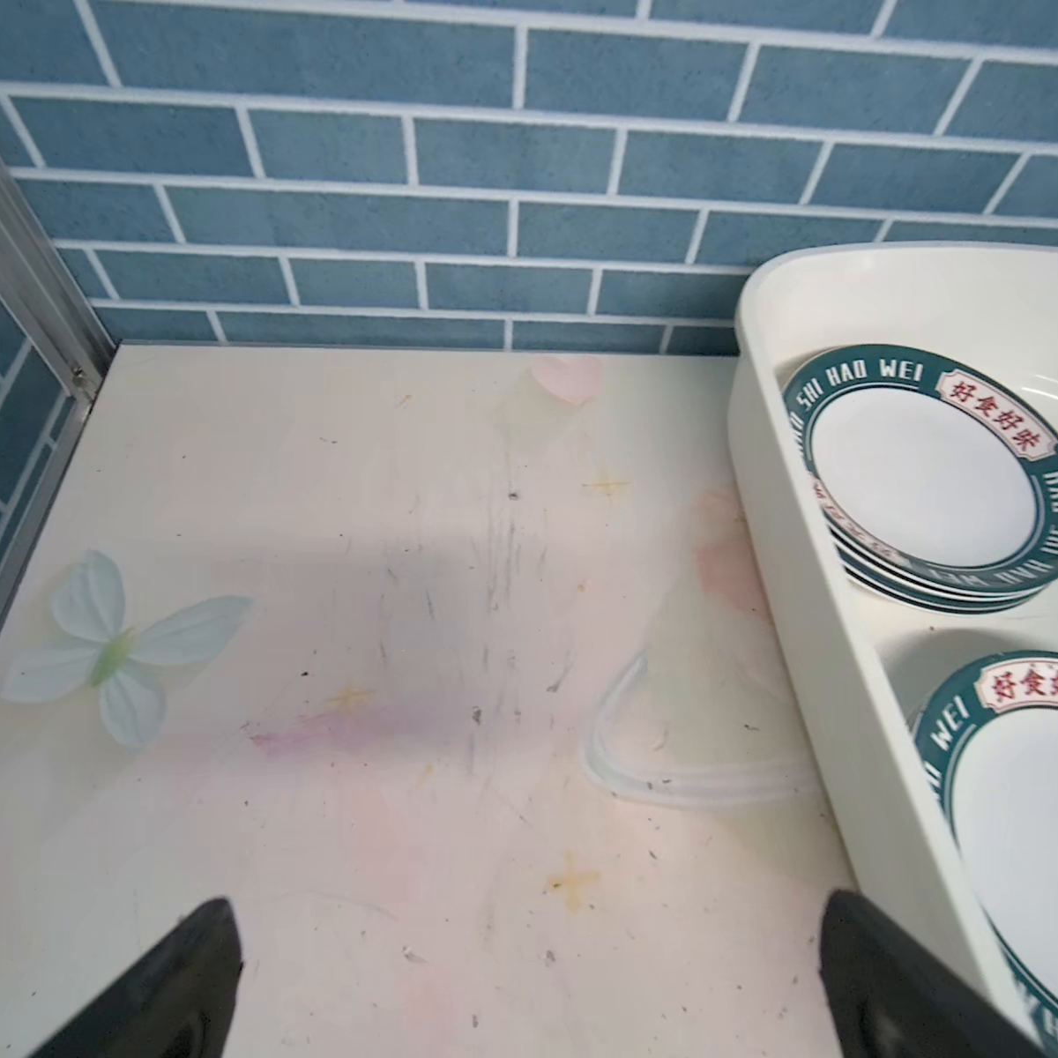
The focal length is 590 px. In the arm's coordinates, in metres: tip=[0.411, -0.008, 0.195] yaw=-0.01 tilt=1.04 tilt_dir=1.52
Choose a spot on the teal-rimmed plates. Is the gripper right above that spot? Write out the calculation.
Teal-rimmed plates: at (931, 477)
Going straight down, the gripper lands at: (488, 966)
Gap right in the picture ~ 0.268 m
Gap up in the picture ~ 0.240 m
Picture right, in the arm's axes = (cos(yaw), sin(yaw)) = (cos(-0.01), sin(-0.01)) = (1.000, -0.010)
Picture up, in the arm's axes = (-sin(yaw), cos(yaw)) = (0.010, 1.000)
Move = gap right * picture right + gap up * picture up = 0.268 * (1.000, -0.010) + 0.240 * (0.010, 1.000) = (0.270, 0.237) m
Goal = tip + move = (0.411, -0.008) + (0.270, 0.237) = (0.681, 0.229) m
Length of the move = sqrt(0.270**2 + 0.237**2) = 0.359 m
Lined up (within 0.02 m)? 0.359 >= 0.02, so no
